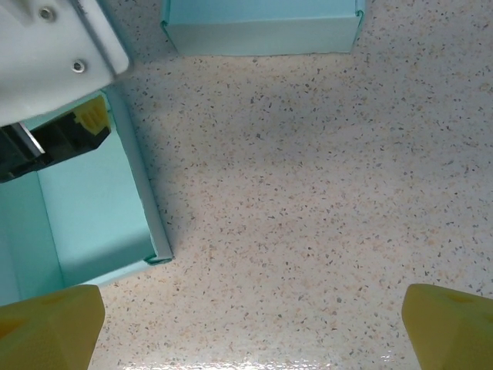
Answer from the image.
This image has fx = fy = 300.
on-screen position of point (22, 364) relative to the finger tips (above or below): below
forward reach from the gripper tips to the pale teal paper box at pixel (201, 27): 7.6 inches
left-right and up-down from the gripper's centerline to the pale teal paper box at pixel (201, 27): left 1.5 inches, then up 3.2 inches
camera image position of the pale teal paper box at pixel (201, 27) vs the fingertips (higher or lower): higher
